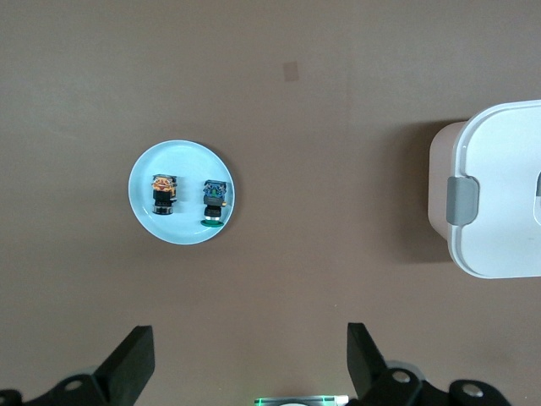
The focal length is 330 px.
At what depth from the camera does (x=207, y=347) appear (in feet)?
2.15

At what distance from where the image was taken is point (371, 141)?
55.6cm

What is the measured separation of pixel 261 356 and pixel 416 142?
50.2 cm

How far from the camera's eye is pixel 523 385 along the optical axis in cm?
66.2

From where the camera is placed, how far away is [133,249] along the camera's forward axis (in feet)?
2.01

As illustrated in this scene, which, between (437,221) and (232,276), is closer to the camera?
(437,221)

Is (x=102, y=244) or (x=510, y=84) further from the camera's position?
(x=102, y=244)

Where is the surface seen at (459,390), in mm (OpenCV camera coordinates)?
(55, 54, 95)

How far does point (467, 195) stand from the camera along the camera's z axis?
0.41 m

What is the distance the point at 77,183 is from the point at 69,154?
5.2cm

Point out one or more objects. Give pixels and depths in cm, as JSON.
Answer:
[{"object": "white box", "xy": [498, 194], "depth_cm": 40.8}, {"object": "green-capped switch", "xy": [215, 202], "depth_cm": 55.6}, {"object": "light blue plate", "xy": [182, 233], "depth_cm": 59.8}, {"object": "orange switch", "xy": [162, 194], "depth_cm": 55.3}]

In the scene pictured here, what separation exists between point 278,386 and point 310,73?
611mm

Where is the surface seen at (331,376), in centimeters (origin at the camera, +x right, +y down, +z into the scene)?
(12.0, 34.9, 66.7)

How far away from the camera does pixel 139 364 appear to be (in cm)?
13.5

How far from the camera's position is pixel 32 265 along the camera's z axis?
2.041 feet

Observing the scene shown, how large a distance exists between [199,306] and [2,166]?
433mm

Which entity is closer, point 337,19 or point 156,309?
point 337,19

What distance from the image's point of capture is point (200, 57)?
0.53 meters
